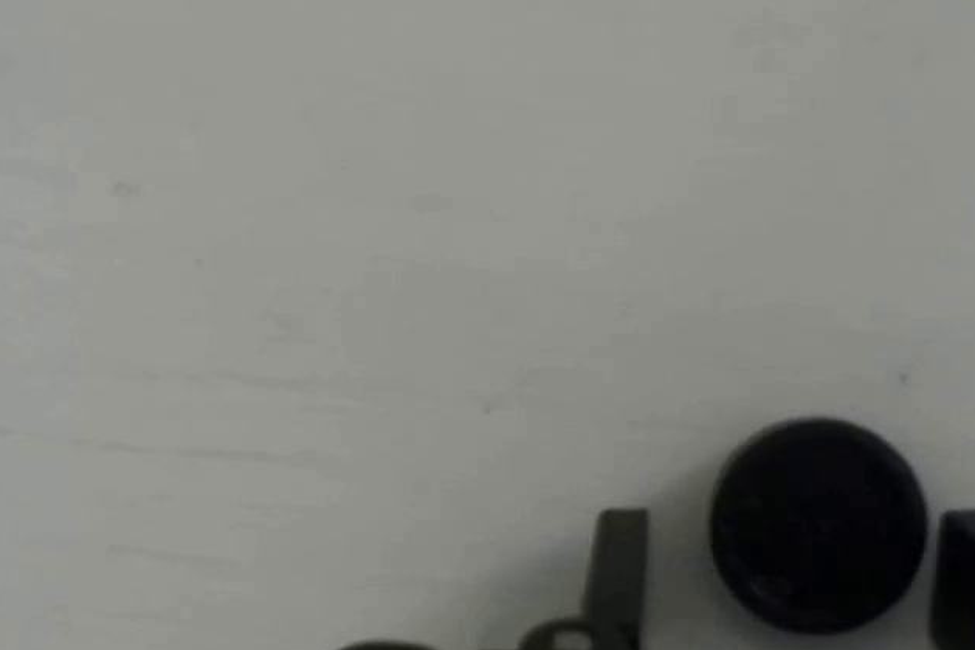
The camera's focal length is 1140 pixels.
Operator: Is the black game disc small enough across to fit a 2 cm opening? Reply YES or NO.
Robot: NO.
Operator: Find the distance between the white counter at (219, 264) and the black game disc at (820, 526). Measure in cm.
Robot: 9.6 cm.
